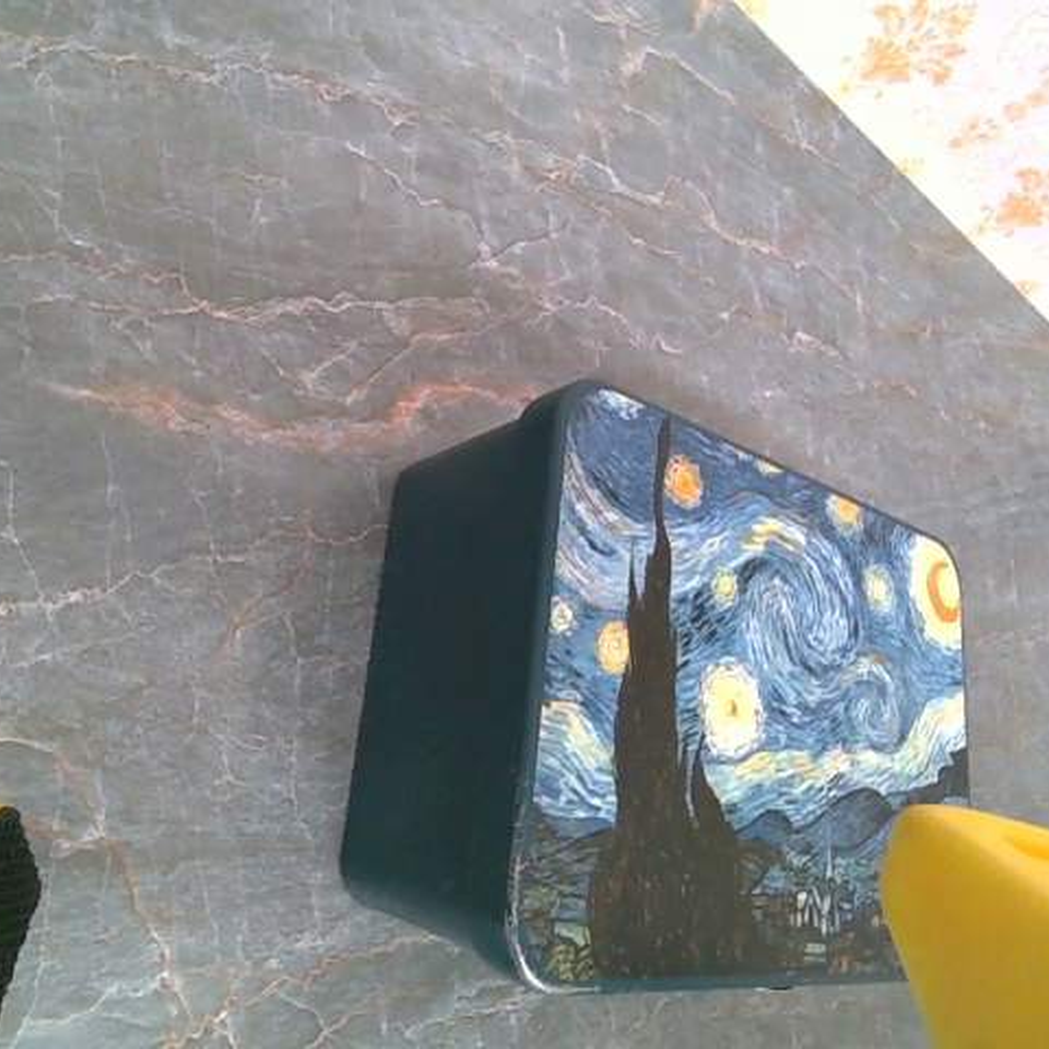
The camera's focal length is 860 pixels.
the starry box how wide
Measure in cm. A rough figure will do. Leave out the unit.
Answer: 13
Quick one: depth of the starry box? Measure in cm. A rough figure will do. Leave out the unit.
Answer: 19
